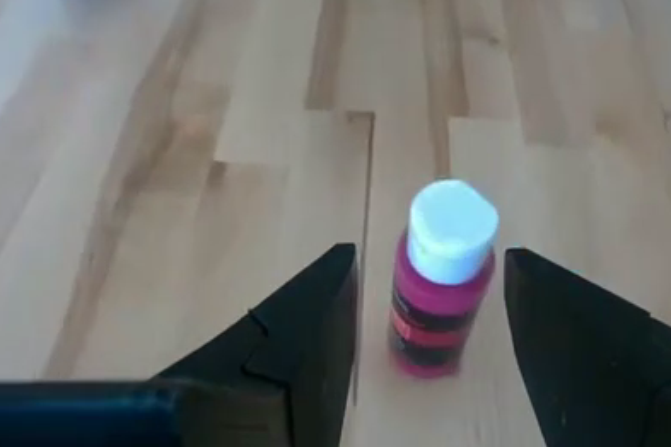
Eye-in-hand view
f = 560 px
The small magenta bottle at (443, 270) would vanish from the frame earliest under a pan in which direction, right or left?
left
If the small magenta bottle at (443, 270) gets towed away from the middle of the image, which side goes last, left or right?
left
